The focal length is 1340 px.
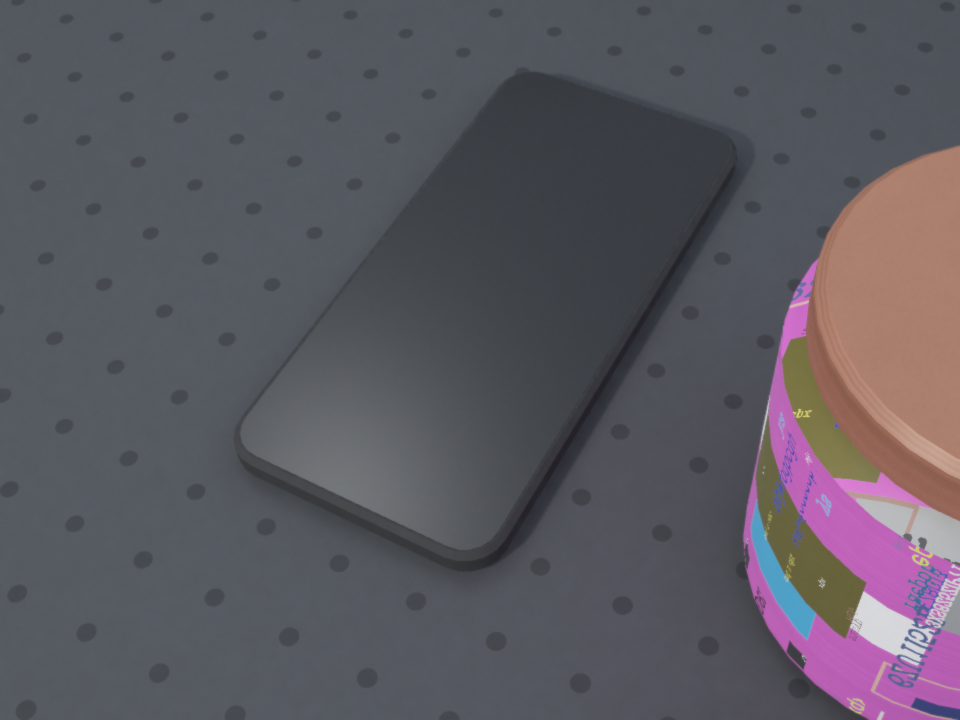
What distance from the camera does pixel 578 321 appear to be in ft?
1.130

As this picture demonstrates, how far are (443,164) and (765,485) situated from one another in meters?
0.152

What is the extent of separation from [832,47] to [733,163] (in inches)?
2.60

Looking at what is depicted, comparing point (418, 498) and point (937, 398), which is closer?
point (937, 398)

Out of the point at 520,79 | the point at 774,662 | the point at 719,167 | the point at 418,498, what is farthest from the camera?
the point at 520,79

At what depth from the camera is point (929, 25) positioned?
0.416 meters

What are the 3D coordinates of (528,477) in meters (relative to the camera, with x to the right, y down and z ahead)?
(0.011, 0.028, 0.317)

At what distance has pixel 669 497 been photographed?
0.321 m

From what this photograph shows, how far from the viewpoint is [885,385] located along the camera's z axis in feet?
0.724

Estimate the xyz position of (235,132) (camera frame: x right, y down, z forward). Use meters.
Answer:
(-0.074, -0.069, 0.405)

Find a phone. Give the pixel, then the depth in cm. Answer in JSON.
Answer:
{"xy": [488, 319], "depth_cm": 34.6}

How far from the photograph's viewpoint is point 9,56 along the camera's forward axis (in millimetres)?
432

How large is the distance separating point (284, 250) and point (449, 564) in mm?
113

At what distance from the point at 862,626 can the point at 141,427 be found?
7.27 inches

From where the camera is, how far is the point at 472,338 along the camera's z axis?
34.3 centimetres

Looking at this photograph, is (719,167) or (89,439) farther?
(719,167)

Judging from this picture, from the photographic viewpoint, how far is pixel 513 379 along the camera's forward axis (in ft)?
1.098

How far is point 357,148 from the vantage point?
398mm
